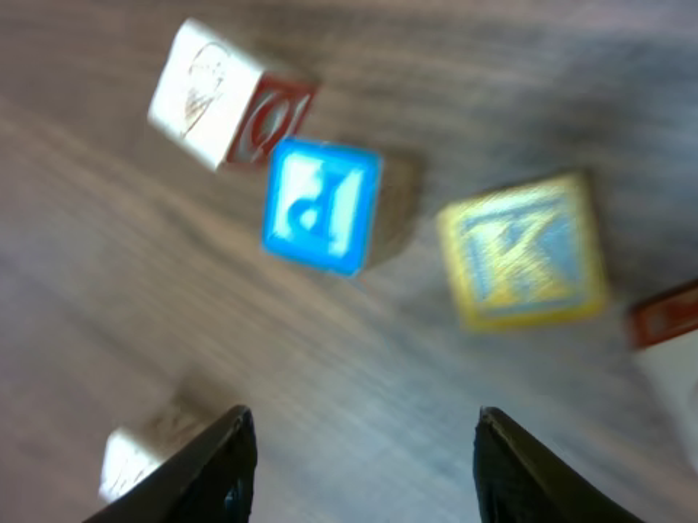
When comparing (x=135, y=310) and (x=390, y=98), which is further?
(x=135, y=310)

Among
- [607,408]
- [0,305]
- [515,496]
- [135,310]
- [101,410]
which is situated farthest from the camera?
[0,305]

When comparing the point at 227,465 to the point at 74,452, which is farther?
the point at 74,452

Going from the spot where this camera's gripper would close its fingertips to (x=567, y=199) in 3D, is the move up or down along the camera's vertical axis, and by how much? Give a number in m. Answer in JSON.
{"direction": "up", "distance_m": 0.047}

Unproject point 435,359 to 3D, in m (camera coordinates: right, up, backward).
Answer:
(0.027, -0.030, -0.144)

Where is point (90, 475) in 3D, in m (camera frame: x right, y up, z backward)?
(-0.127, -0.106, -0.234)

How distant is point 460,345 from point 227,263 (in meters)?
0.088

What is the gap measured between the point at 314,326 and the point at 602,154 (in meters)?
0.101

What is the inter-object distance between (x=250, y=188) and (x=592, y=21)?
11.2 centimetres

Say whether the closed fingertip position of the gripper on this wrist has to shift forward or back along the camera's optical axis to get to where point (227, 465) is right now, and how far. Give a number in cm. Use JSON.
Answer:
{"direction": "back", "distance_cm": 1.7}

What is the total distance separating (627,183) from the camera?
0.114 meters

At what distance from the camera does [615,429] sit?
0.124 m

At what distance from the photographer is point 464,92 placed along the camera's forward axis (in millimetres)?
128

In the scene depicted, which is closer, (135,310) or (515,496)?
(515,496)

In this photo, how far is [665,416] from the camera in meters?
0.119

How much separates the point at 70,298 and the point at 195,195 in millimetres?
93

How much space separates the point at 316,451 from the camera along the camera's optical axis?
0.170 metres

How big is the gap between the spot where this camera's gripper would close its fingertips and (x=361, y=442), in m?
0.072

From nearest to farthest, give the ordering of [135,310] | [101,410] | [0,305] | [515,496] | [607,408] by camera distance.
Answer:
[515,496]
[607,408]
[135,310]
[101,410]
[0,305]

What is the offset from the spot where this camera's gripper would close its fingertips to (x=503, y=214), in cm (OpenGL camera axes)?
(3.1, 4.5, -0.5)

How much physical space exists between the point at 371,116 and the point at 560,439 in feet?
0.355

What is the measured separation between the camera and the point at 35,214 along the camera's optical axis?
0.220 meters

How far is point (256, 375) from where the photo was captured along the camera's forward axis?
0.579 ft

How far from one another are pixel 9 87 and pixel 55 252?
7.6cm

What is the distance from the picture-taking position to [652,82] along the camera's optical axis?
10.9 cm

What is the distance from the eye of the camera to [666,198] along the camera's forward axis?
111 millimetres

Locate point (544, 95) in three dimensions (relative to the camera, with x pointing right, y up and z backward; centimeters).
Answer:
(5.1, 4.3, -12.0)
